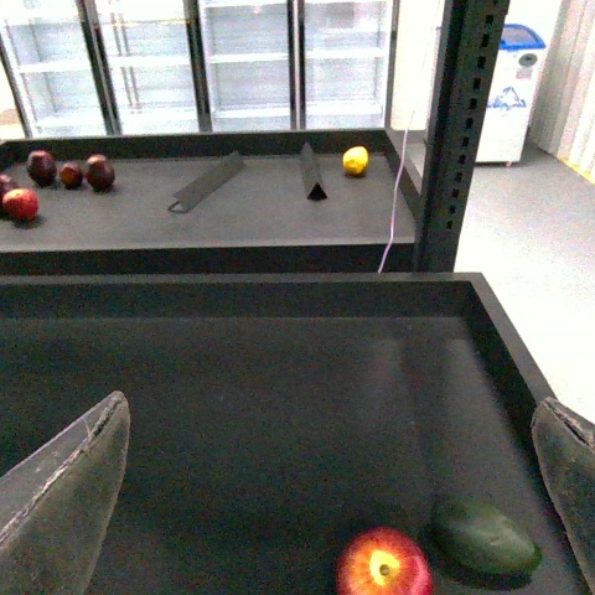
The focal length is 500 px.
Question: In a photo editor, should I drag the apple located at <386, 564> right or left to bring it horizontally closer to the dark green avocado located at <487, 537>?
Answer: right

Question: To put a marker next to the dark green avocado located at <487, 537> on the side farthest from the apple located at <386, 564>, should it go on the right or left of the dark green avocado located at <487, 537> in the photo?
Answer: right

